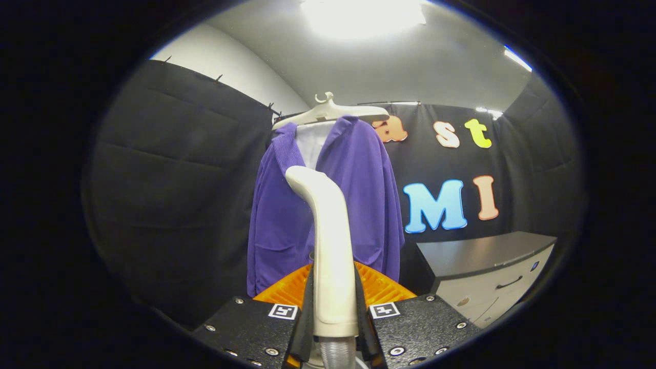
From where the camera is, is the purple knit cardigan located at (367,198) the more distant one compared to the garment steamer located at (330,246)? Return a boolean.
true
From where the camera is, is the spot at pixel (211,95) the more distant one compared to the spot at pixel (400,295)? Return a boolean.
true
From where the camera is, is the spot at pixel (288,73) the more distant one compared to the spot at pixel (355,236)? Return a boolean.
true
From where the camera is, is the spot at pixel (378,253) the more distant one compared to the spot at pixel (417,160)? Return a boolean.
false
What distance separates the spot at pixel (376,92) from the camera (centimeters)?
219.4 centimeters
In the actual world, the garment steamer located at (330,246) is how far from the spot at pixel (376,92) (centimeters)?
287.7 centimeters
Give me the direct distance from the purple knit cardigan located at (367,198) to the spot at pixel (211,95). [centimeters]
111.1 centimeters
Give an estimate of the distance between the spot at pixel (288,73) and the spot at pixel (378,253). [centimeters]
263.3 centimeters
